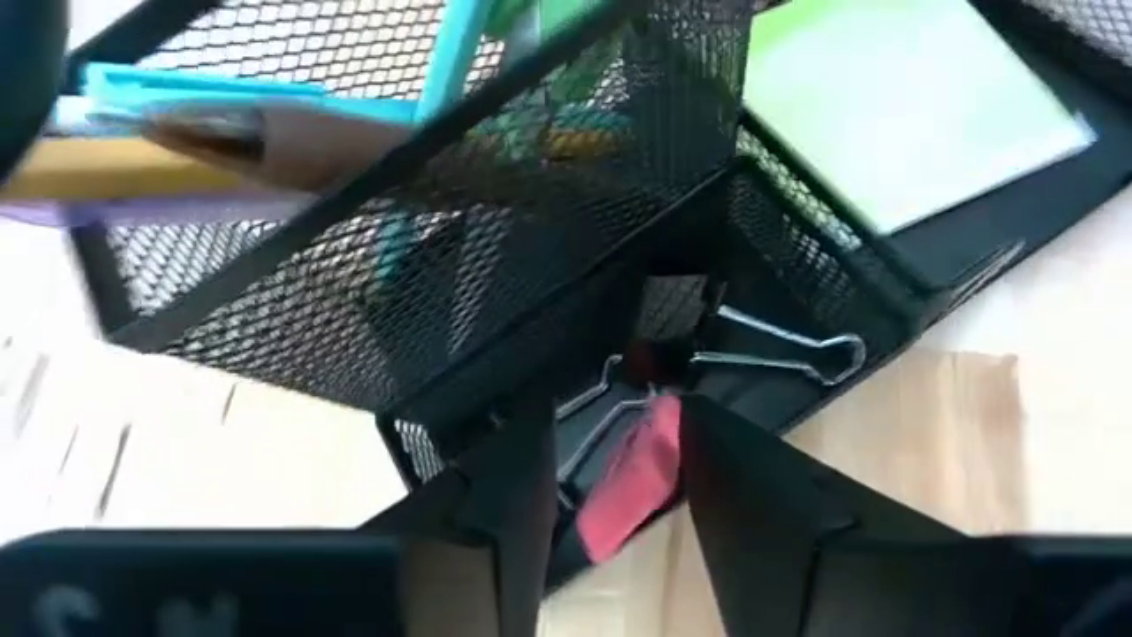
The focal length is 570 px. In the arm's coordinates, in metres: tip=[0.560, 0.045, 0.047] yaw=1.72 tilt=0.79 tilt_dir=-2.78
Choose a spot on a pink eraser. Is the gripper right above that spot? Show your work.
Pink eraser: at (630, 482)
Spot straight below the gripper: (644, 462)
Offset right in the picture ≈ 0.001 m
Offset up in the picture ≈ -0.011 m
Picture right, in the arm's axes = (cos(yaw), sin(yaw)) = (cos(1.72), sin(1.72)) = (-0.149, 0.989)
Picture up, in the arm's axes = (-sin(yaw), cos(yaw)) = (-0.989, -0.149)
Move = offset right × picture right + offset up × picture up = 0.001 × (-0.149, 0.989) + (-0.011) × (-0.989, -0.149) = (0.011, 0.003) m
Target = tip + move = (0.560, 0.045) + (0.011, 0.003) = (0.571, 0.048) m
Distance to move = √(0.011² + 0.003²) = 0.011 m
Lined up (within 0.02 m)? 0.011 < 0.02, so yes
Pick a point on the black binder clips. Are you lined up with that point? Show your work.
Black binder clips: at (777, 354)
Spot straight below the gripper: (644, 462)
Offset right in the picture ≈ 0.035 m
Offset up in the picture ≈ 0.024 m
Picture right, in the arm's axes = (cos(yaw), sin(yaw)) = (cos(1.72), sin(1.72)) = (-0.149, 0.989)
Picture up, in the arm's axes = (-sin(yaw), cos(yaw)) = (-0.989, -0.149)
Move = offset right × picture right + offset up × picture up = 0.035 × (-0.149, 0.989) + 0.024 × (-0.989, -0.149) = (-0.029, 0.031) m
Target = tip + move = (0.560, 0.045) + (-0.029, 0.031) = (0.531, 0.076) m
Distance to move = √((-0.029)² + 0.031²) = 0.042 m
Lined up (within 0.02 m)? 0.042 ≥ 0.02, so no
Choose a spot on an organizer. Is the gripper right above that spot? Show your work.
Organizer: at (319, 291)
Spot straight below the gripper: (644, 462)
Offset right in the picture ≈ -0.038 m
Offset up in the picture ≈ 0.011 m
Picture right, in the arm's axes = (cos(yaw), sin(yaw)) = (cos(1.72), sin(1.72)) = (-0.149, 0.989)
Picture up, in the arm's axes = (-sin(yaw), cos(yaw)) = (-0.989, -0.149)
Move = offset right × picture right + offset up × picture up = -0.038 × (-0.149, 0.989) + 0.011 × (-0.989, -0.149) = (-0.005, -0.039) m
Target = tip + move = (0.560, 0.045) + (-0.005, -0.039) = (0.555, 0.006) m
Distance to move = √((-0.005)² + (-0.039)²) = 0.039 m
Lined up (within 0.02 m)? 0.039 ≥ 0.02, so no
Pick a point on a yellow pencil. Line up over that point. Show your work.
Yellow pencil: at (89, 168)
Spot straight below the gripper: (644, 462)
Offset right in the picture ≈ -0.058 m
Offset up in the picture ≈ 0.020 m
Picture right, in the arm's axes = (cos(yaw), sin(yaw)) = (cos(1.72), sin(1.72)) = (-0.149, 0.989)
Picture up, in the arm's axes = (-sin(yaw), cos(yaw)) = (-0.989, -0.149)
Move = offset right × picture right + offset up × picture up = -0.058 × (-0.149, 0.989) + 0.020 × (-0.989, -0.149) = (-0.011, -0.060) m
Target = tip + move = (0.560, 0.045) + (-0.011, -0.060) = (0.549, -0.015) m
Distance to move = √((-0.011)² + (-0.060)²) = 0.061 m
Lined up before the move (within 0.02 m)? 0.061 ≥ 0.02, so no
